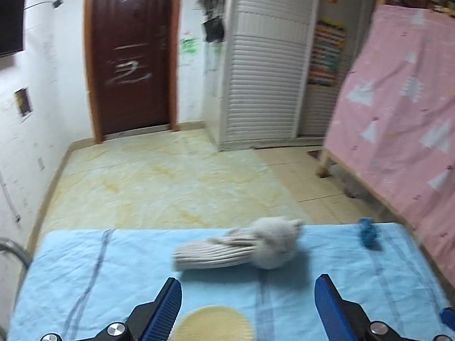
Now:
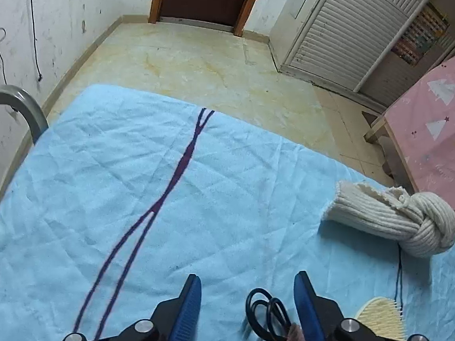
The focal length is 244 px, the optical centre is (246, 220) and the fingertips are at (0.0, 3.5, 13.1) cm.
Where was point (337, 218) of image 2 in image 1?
[186, 267]
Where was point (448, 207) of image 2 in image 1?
[276, 220]
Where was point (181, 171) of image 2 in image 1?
[97, 270]
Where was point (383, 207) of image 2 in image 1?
[217, 247]
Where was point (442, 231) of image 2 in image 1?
[273, 241]
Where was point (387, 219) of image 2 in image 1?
[221, 254]
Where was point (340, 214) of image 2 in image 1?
[184, 264]
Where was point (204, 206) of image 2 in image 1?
[110, 284]
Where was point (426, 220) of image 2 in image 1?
[260, 239]
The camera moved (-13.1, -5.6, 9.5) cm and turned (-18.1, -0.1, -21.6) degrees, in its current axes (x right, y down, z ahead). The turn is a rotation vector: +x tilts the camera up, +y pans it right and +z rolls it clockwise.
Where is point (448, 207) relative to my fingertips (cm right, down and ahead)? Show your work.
Match in image 1: (276, 220)
Lens distortion: too large to triangulate
Depth by eye ≈ 15.7 cm
Right of the camera ≈ 17.6 cm
Down from the camera ≈ -1.2 cm
Offset = (right, down, depth) − fingertips = (17.6, -1.2, 15.7) − (0.0, 3.5, 13.1) = (17.6, -4.7, 2.6) cm
Between the fingers? no
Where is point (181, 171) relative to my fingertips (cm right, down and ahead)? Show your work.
Match in image 1: (97, 270)
Lens distortion: too large to triangulate
Depth by eye ≈ 15.1 cm
Right of the camera ≈ -4.2 cm
Down from the camera ≈ -3.2 cm
Offset = (right, down, depth) − fingertips = (-4.2, -3.2, 15.1) − (0.0, 3.5, 13.1) = (-4.2, -6.7, 2.0) cm
Between the fingers? no
